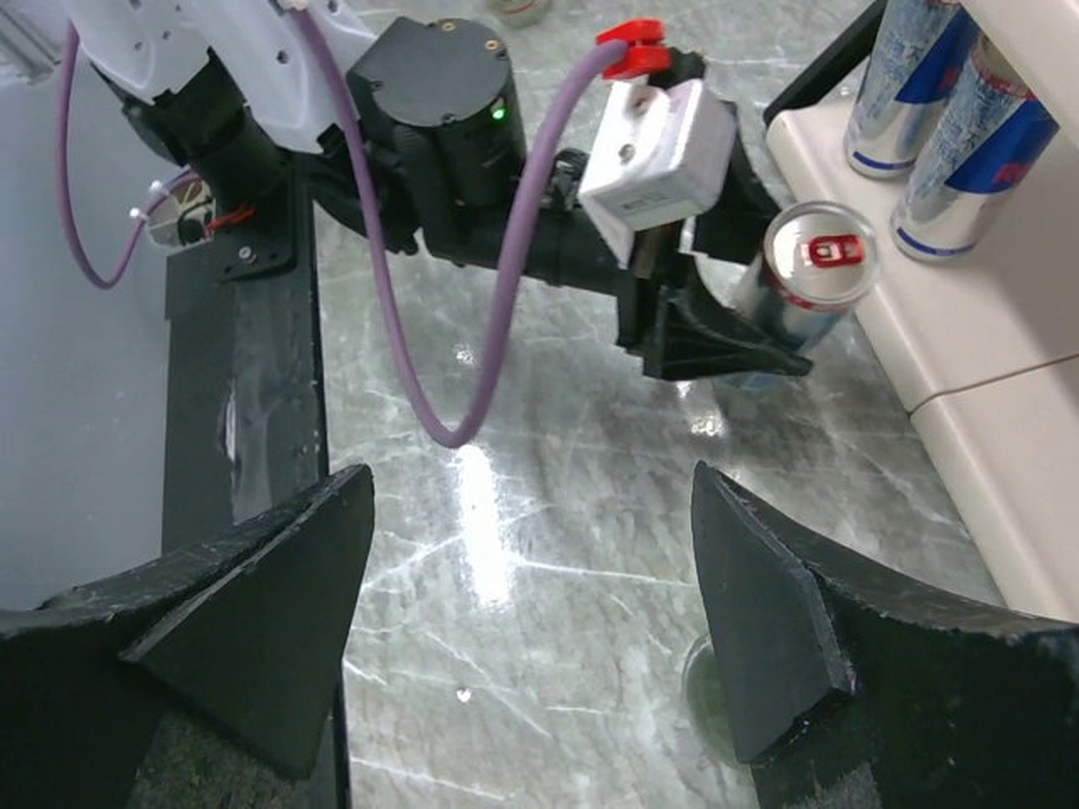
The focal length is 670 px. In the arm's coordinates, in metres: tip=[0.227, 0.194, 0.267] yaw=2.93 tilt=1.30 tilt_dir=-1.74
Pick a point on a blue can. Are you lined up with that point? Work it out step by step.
Blue can: pixel (995, 130)
Going straight down, the gripper lands at: (625, 615)
Offset right in the image ~ 0.194 m
Offset up in the image ~ 0.200 m
Image right, in the arm's axes = (cos(yaw), sin(yaw)) = (cos(2.93), sin(2.93)) = (-0.978, 0.210)
Image up, in the arm's axes = (-sin(yaw), cos(yaw)) = (-0.210, -0.978)
Move = offset right * image right + offset up * image up = 0.194 * (-0.978, 0.210) + 0.200 * (-0.210, -0.978) = (-0.232, -0.155) m
Target = tip + move = (0.227, 0.194) + (-0.232, -0.155) = (-0.005, 0.039) m
Length of the move = sqrt((-0.232)**2 + (-0.155)**2) = 0.279 m
Lined up (within 0.02 m)? 0.279 >= 0.02, so no
